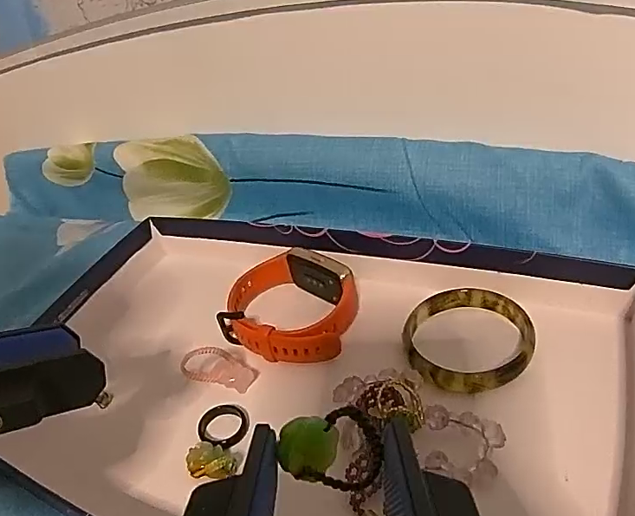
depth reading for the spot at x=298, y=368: 24.5 centimetres
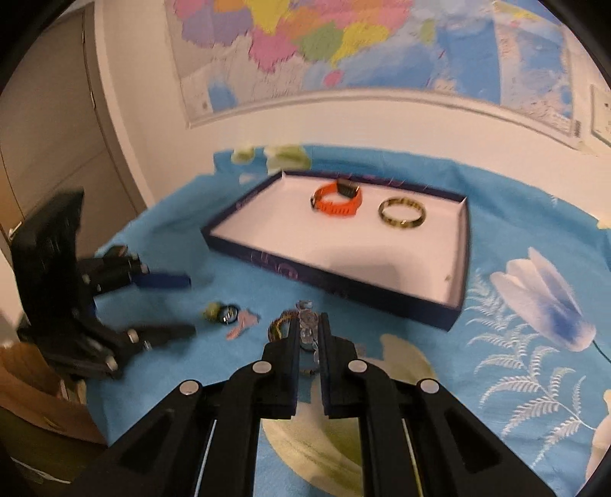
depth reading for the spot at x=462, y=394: 12.0 centimetres
